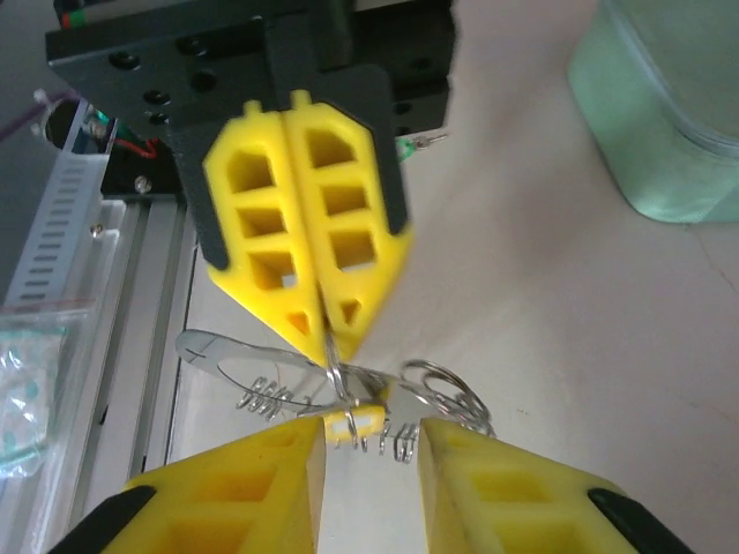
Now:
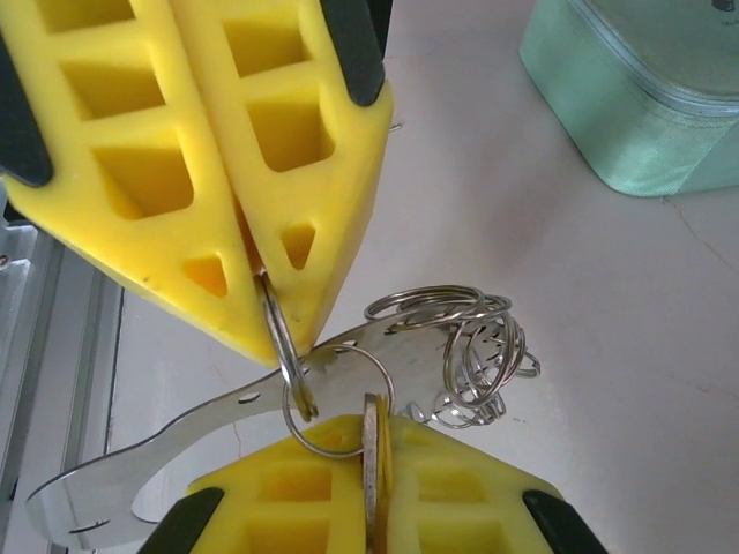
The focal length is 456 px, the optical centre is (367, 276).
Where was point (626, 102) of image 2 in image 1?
[658, 134]
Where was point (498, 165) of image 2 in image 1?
[532, 180]
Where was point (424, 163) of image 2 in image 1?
[464, 173]
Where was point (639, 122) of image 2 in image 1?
[667, 155]
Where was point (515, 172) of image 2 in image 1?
[547, 188]
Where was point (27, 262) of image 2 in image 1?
[117, 232]
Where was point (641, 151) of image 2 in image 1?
[667, 181]
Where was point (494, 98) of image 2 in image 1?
[537, 115]
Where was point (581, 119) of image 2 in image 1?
[616, 144]
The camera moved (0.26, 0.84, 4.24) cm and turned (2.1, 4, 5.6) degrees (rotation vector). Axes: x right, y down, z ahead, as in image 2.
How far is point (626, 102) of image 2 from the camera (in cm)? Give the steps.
Same point in image 1: (658, 134)
Lens distortion: small
Without the rotation = (658, 134) rotated by (-2.1, -4, -5.6) degrees = (599, 133)
Shift in y = 133 - 102 = 31 px
Pixels from centre = 133 - 276 = -143 px
Depth = (focal length * move down - pixels from centre * move ahead) / shift = (456 * 0.84 - (-143) * 4.24) / 31 = (383.04 - (-606.32)) / 31 = 989.36 / 31 = 31.9 cm
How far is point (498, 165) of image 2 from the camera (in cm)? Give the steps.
Same point in image 1: (532, 180)
Lens distortion: small
Without the rotation = (532, 180) rotated by (-2.1, -4, -5.6) degrees = (487, 186)
Shift in y = 186 - 165 = 21 px
Pixels from centre = 186 - 276 = -90 px
Depth = (focal length * move down - pixels from centre * move ahead) / shift = (456 * 0.84 - (-90) * 4.24) / 21 = (383.04 - (-381.6)) / 21 = 764.64 / 21 = 36.4 cm
